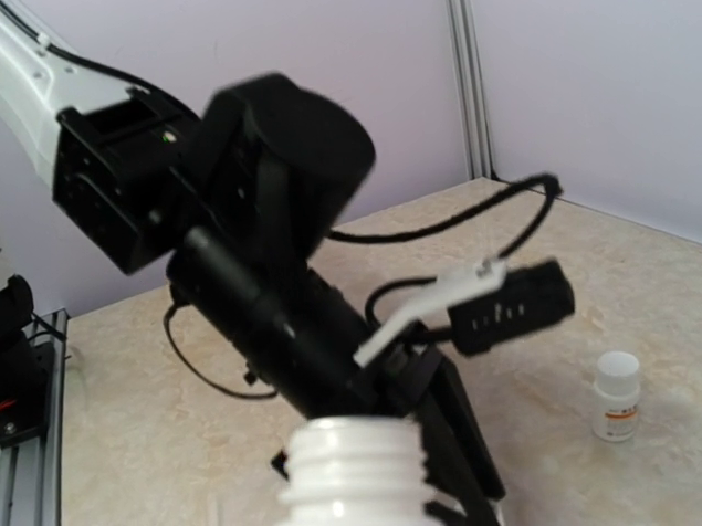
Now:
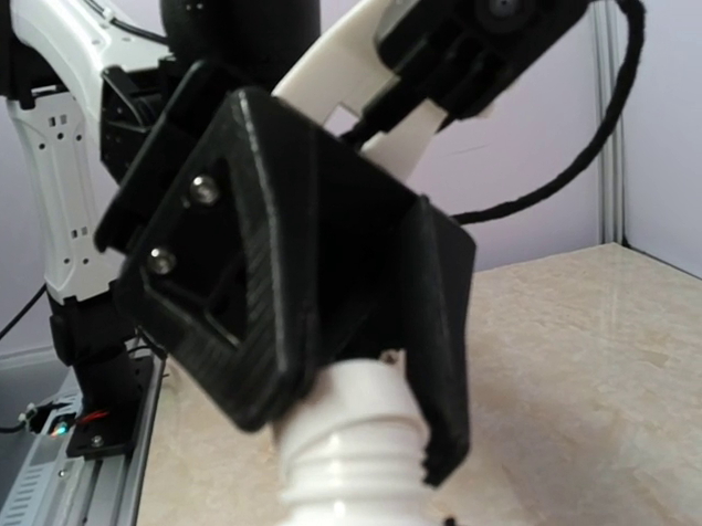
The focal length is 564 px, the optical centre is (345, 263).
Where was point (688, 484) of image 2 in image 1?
[563, 377]
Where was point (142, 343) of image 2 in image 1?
[40, 329]
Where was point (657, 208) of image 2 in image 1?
[519, 140]
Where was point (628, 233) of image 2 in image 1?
[496, 167]
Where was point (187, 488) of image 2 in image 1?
[104, 456]
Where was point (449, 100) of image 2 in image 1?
moved
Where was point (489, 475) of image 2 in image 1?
hidden
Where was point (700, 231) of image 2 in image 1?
[560, 157]
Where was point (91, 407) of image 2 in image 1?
out of view
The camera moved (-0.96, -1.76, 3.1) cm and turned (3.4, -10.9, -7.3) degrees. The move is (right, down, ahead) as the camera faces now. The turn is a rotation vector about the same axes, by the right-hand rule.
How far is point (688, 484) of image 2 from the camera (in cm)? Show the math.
In image 1: (563, 377)
Lens distortion: too large to triangulate
Depth ≈ 36.3 cm
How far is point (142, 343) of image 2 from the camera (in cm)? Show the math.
In image 1: (40, 329)
Lens distortion: too large to triangulate
Depth ≈ 72.6 cm
